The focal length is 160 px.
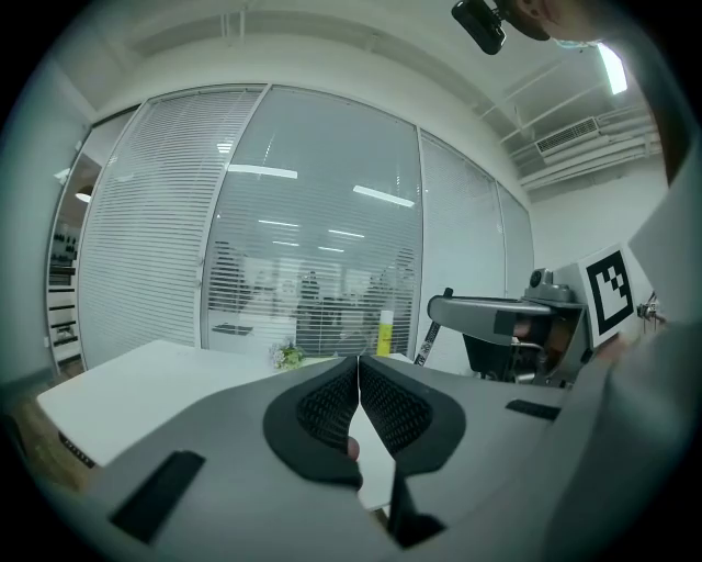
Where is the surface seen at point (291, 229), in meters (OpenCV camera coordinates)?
(-0.270, -0.215, 0.687)

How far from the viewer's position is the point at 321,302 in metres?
0.72

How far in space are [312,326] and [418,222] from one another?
31.57 inches

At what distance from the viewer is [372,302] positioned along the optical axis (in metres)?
0.80

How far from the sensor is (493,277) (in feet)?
3.75

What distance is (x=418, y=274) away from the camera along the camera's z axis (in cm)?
88.5

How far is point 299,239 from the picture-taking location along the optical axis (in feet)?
2.29

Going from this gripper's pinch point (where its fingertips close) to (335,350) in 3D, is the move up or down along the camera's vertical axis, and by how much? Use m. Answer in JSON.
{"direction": "down", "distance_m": 0.284}

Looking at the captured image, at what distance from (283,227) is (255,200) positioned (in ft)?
0.61

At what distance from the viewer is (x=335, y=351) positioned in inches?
29.00

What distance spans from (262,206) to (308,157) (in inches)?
13.72

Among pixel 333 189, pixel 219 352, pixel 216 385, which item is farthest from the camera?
pixel 333 189

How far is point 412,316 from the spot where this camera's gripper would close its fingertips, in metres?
0.84

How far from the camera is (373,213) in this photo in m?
0.81

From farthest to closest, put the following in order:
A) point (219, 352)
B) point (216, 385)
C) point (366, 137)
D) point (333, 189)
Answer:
point (366, 137) → point (333, 189) → point (219, 352) → point (216, 385)

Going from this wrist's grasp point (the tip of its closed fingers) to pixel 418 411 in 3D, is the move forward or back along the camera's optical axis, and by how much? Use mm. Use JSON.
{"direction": "back", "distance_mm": 53}

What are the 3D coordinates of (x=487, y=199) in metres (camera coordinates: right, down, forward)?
(1.233, -0.729, 1.180)

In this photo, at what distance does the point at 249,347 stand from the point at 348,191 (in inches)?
33.83

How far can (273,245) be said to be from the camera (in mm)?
664

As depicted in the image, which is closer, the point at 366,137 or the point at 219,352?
the point at 219,352

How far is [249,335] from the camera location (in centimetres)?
62.0

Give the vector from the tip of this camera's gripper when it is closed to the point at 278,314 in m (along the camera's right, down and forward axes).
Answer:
(-0.326, 0.099, 0.554)

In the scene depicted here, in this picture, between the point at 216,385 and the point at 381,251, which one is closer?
the point at 216,385

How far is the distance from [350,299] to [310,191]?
1.777ft

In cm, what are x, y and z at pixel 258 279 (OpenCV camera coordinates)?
(-39.6, 0.2, 64.1)

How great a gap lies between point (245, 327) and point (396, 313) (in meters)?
0.72

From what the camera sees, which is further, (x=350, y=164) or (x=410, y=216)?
(x=410, y=216)
